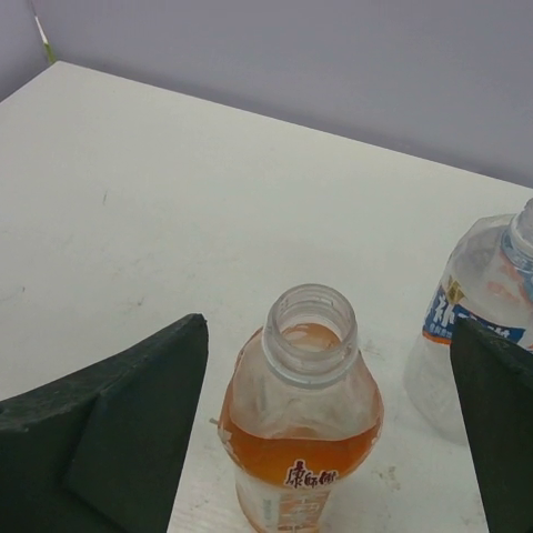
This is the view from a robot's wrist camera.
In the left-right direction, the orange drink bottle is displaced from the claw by 9 millimetres to the left.
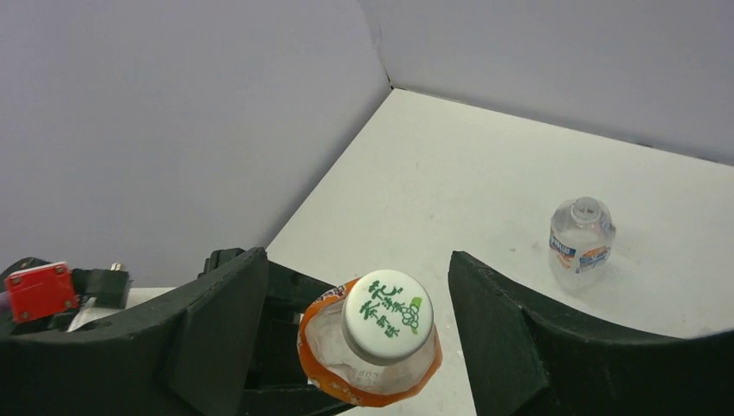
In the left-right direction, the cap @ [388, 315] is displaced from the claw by 11 millimetres to the right.
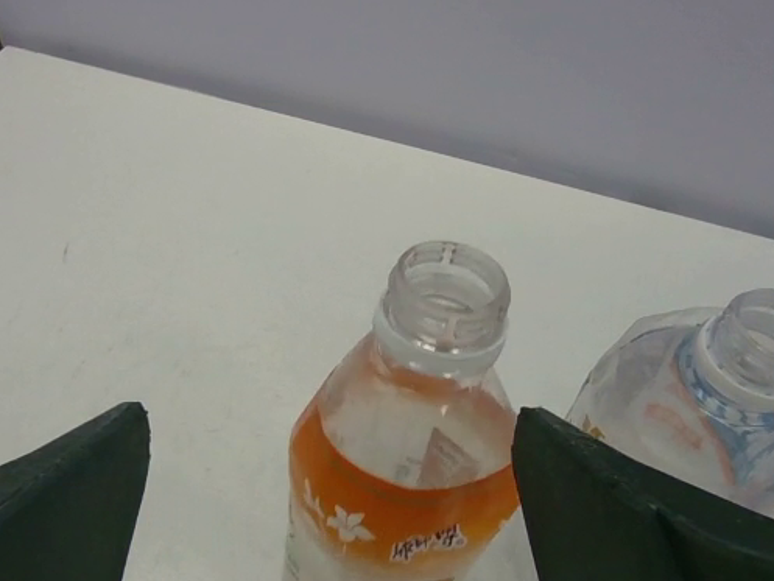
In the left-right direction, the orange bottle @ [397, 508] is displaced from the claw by 17 millimetres to the right.
